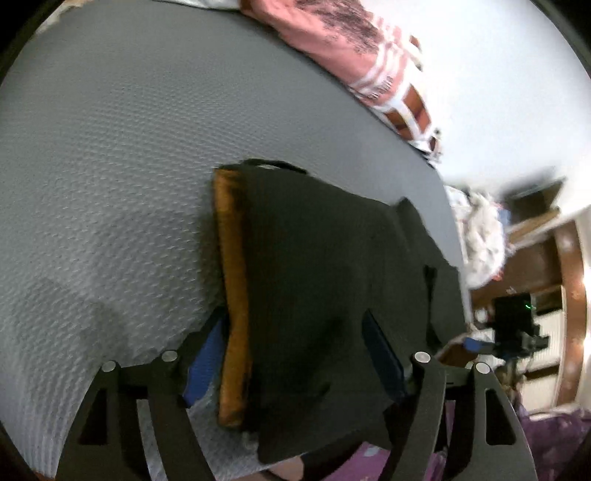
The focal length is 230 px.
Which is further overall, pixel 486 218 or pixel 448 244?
pixel 486 218

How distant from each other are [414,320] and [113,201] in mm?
298

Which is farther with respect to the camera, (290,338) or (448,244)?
(448,244)

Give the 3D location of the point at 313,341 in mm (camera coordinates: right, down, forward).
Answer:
(10, 51, 122)

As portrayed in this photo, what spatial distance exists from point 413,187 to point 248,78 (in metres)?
0.390

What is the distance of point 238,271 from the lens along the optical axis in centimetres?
11.8

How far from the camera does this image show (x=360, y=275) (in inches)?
6.03

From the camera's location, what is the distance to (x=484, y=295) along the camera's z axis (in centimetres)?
280.8

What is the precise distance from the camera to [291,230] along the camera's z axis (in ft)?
0.428

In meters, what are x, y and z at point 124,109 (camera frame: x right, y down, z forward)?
(-0.114, -0.094, 0.096)

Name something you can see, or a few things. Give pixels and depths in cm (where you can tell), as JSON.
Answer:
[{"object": "orange-brown strip", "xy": [233, 296], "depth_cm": 11.5}, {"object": "folded black cloth pants", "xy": [325, 281], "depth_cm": 13.5}, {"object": "grey textured bed", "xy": [111, 148]}]

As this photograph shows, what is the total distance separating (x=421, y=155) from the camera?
1.980ft

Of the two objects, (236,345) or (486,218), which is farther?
(486,218)

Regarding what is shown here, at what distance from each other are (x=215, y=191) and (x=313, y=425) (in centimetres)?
15.2

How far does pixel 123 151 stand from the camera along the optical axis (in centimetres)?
9.5

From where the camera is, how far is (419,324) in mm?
241

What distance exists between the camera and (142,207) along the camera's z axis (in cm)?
10.1

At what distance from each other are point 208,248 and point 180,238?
0.058ft
